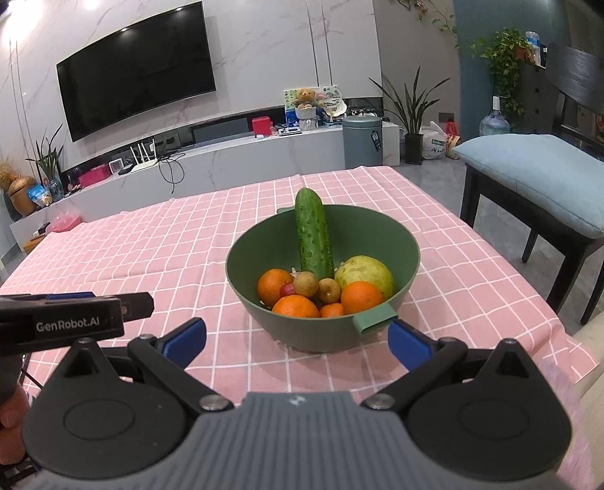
1. How far away does pixel [320, 45] sit from the point where this was shot? Answer in m. Return JSON.
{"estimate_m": 1.583}
2. How far away does pixel [65, 280] sit from the point where this was shot? Answer in m. Return JSON.
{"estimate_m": 0.447}
3. How far away does pixel [75, 333] sit from the point where this was shot? Answer in m. Return JSON.
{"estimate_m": 0.098}
4. How far away does pixel [238, 287] sit from the point where this was shot? Answer in m. Return JSON.
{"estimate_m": 0.270}
5. How far away does pixel [121, 52] sit from the point where this was shot? Answer in m. Return JSON.
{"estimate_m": 1.289}
6. How far away does pixel [78, 252] sit from the point where this was shot? Answer in m. Return JSON.
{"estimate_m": 0.542}
